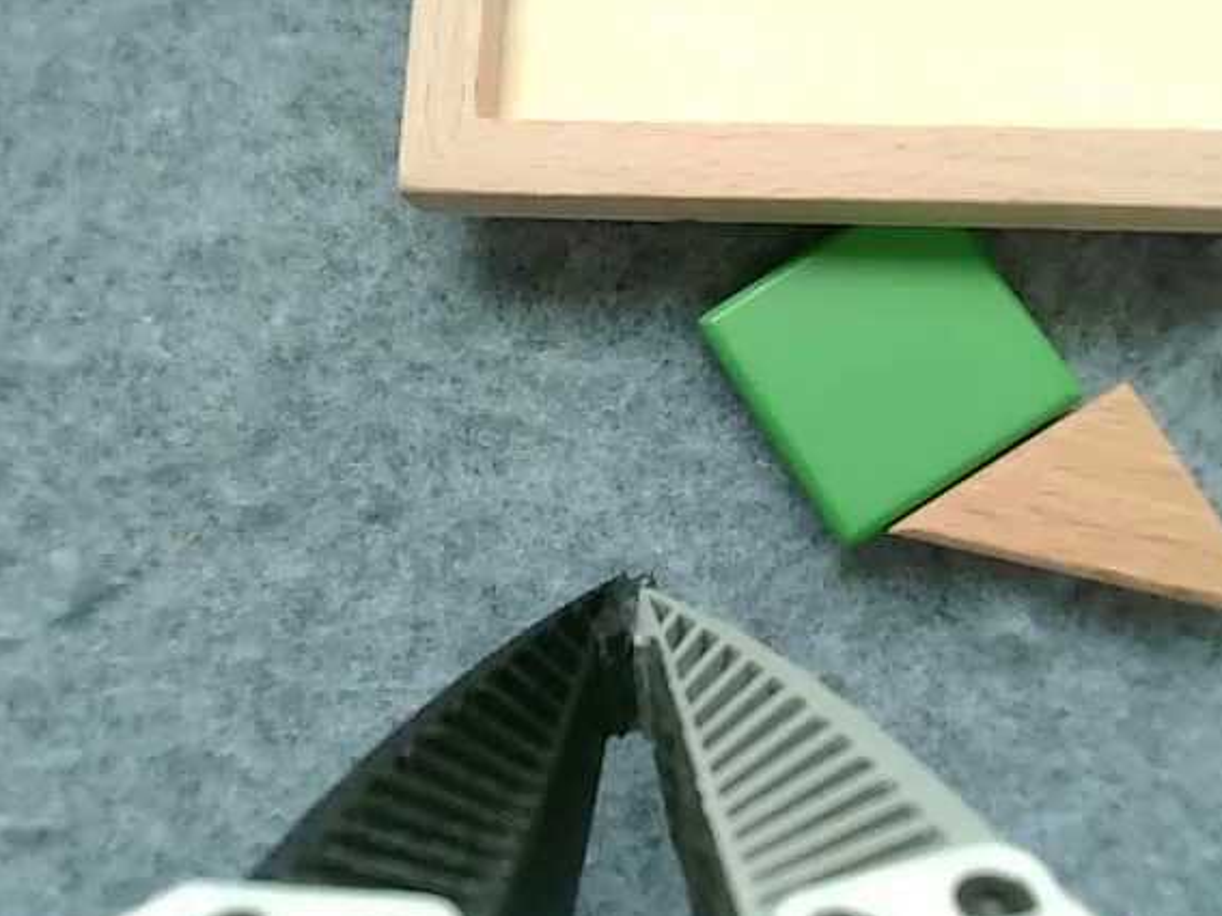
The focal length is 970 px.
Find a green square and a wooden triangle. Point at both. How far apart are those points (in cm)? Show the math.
Green square: at (889, 361), depth ≈ 12.2 cm
Wooden triangle: at (1095, 496), depth ≈ 11.9 cm
Gap in the image plane ≈ 3.0 cm
Depth gap = 12.2 - 11.9 = 0.3 cm
Total distance = √(gap in the image plane² + depth gap²) = √(3.0² + 0.3²) = 3.0 cm
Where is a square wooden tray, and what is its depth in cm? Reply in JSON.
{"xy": [1162, 87], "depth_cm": 12.7}
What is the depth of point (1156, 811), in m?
0.125
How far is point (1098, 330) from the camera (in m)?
0.129
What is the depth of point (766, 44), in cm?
12.7
